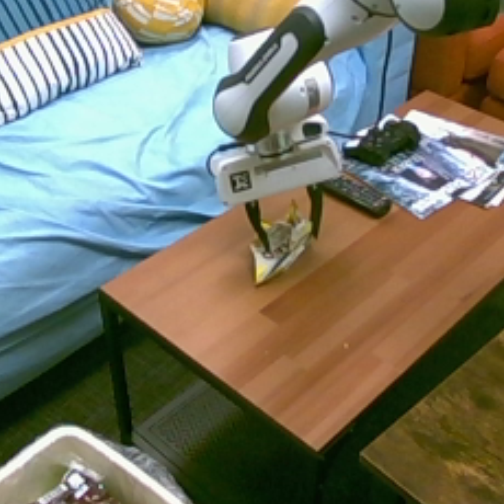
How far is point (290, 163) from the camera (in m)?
1.350
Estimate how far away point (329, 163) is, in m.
1.362
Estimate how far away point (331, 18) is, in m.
1.032
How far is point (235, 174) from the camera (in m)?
1.336
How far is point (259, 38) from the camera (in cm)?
125.5
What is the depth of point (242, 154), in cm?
133.5
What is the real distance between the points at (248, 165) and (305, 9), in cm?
35.1
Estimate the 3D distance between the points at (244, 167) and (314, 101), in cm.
18.1
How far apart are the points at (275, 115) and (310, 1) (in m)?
0.180
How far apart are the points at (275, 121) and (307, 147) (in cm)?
17.5
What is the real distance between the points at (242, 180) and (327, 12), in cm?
38.1
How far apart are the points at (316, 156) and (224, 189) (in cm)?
15.3
